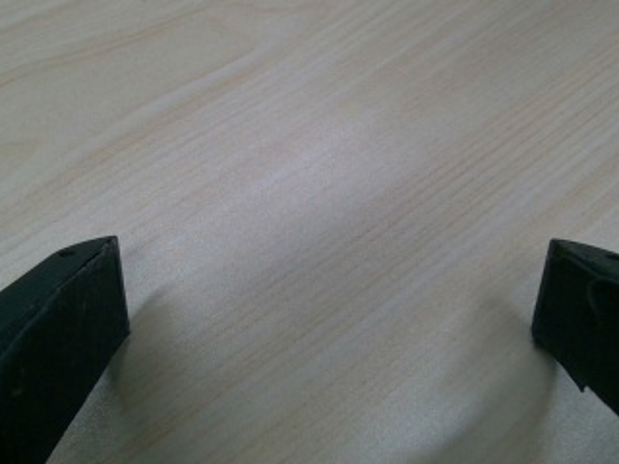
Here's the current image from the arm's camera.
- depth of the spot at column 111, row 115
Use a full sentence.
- Measured from the camera, the spot at column 111, row 115 is 12.5 centimetres away.
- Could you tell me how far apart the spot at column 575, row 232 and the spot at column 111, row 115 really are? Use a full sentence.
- Going straight from the spot at column 575, row 232 to the spot at column 111, row 115 covers 13.6 centimetres.
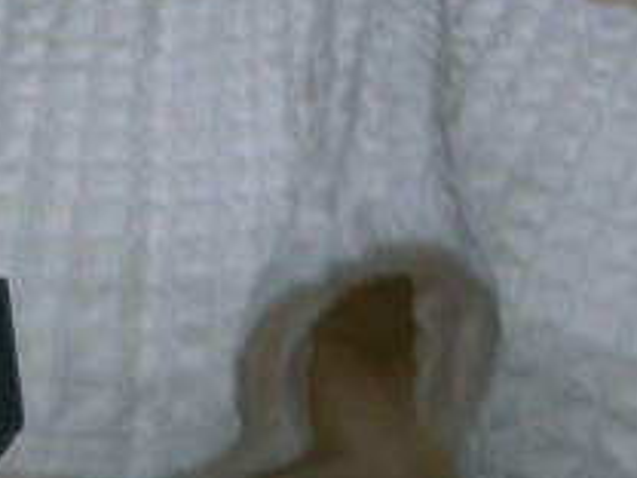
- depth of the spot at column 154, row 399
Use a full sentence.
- Measured from the camera, the spot at column 154, row 399 is 13.5 centimetres away.
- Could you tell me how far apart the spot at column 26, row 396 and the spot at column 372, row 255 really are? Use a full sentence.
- Going straight from the spot at column 26, row 396 to the spot at column 372, row 255 covers 8.4 centimetres.
